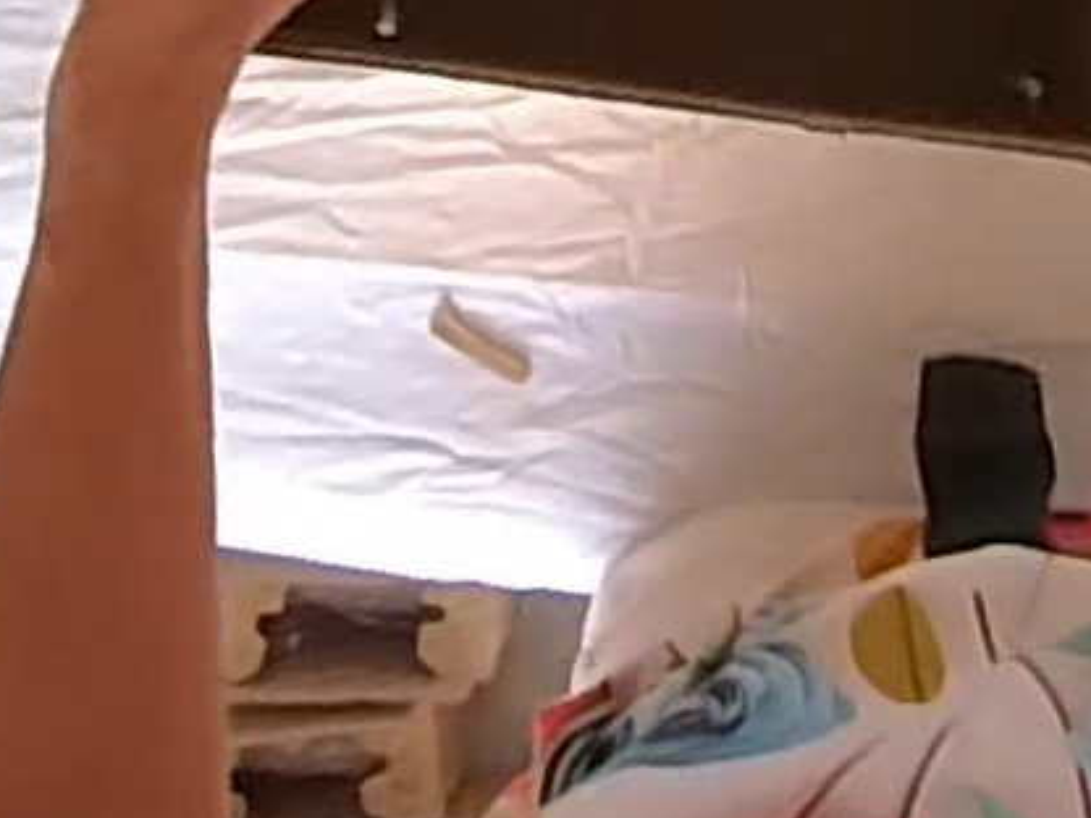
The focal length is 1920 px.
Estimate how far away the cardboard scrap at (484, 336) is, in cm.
68.9
